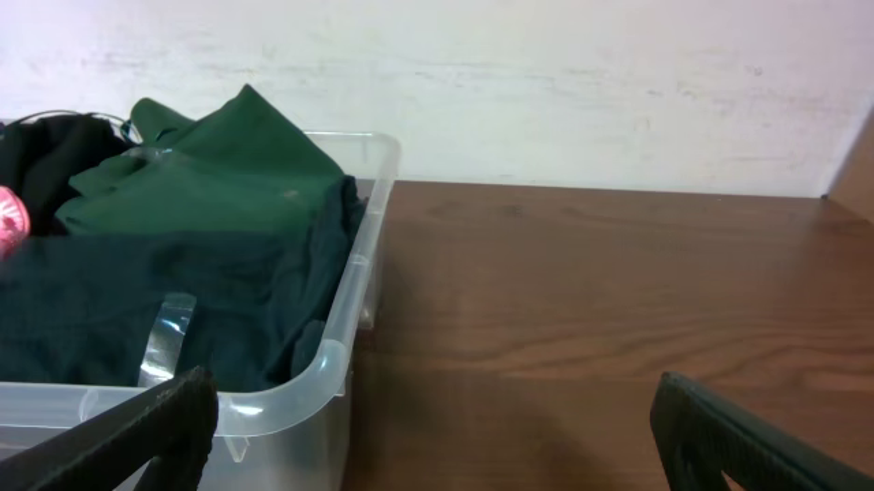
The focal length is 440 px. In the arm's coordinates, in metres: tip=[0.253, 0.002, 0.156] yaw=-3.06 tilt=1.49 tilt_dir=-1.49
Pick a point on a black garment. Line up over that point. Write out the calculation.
Black garment: pixel (86, 284)
Spot straight below the gripper: below the image
Gap right in the image ≈ -0.158 m
Gap up in the image ≈ 0.099 m
Image right, in the arm's axes = (cos(yaw), sin(yaw)) = (cos(-3.06), sin(-3.06)) = (-0.997, -0.082)
Image up, in the arm's axes = (-sin(yaw), cos(yaw)) = (0.082, -0.997)
Move = gap right · image right + gap up · image up = -0.158 · (-0.997, -0.082) + 0.099 · (0.082, -0.997) = (0.166, -0.086) m
Target = tip + move = (0.253, 0.002) + (0.166, -0.086) = (0.419, -0.084) m
Distance to move = √(0.166² + (-0.086)²) = 0.187 m
Lined up to begin with (within 0.02 m)? 0.187 ≥ 0.02, so no
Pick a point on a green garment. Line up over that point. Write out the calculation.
Green garment: pixel (228, 171)
Spot straight below the gripper: below the image
Gap right in the image ≈ -0.136 m
Gap up in the image ≈ 0.213 m
Image right, in the arm's axes = (cos(yaw), sin(yaw)) = (cos(-3.06), sin(-3.06)) = (-0.997, -0.082)
Image up, in the arm's axes = (-sin(yaw), cos(yaw)) = (0.082, -0.997)
Move = gap right · image right + gap up · image up = -0.136 · (-0.997, -0.082) + 0.213 · (0.082, -0.997) = (0.153, -0.201) m
Target = tip + move = (0.253, 0.002) + (0.153, -0.201) = (0.406, -0.199) m
Distance to move = √(0.153² + (-0.201)²) = 0.253 m
Lined up to begin with (within 0.02 m)? 0.253 ≥ 0.02, so no
